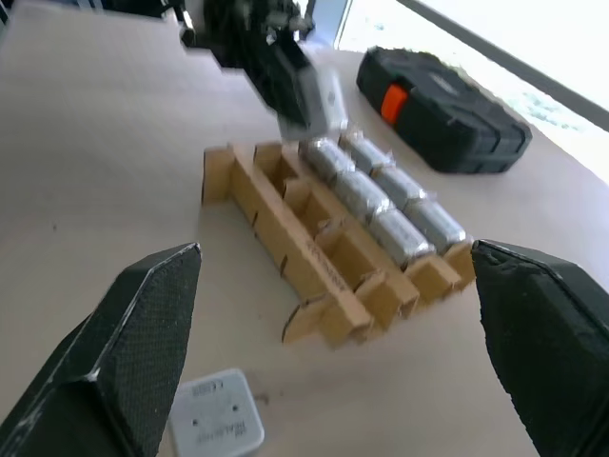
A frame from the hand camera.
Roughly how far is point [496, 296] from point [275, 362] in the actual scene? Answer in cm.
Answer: Somewhere around 16.8 cm.
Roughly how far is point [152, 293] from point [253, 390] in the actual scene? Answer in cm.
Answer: Somewhere around 16.2 cm.
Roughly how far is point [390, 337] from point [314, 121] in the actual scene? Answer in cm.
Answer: Somewhere around 15.6 cm.
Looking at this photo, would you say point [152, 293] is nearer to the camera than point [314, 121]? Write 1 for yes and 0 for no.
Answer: 1
